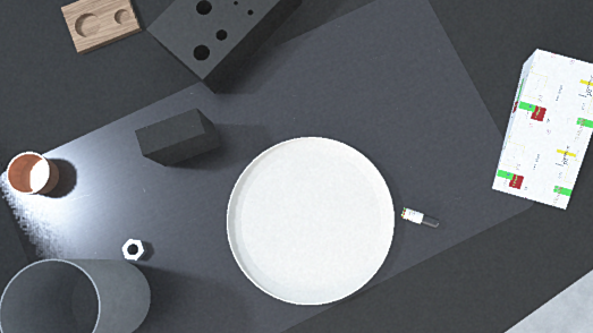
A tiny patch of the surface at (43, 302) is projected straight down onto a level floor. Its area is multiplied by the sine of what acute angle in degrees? 1
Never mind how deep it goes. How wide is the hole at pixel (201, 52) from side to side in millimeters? 22
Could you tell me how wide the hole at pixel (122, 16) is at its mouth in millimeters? 23
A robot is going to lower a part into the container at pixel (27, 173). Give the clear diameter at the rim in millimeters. 54
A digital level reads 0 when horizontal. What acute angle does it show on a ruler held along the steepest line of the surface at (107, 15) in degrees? 0
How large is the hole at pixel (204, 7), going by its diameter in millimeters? 21
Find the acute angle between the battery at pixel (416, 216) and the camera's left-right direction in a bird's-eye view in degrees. 20
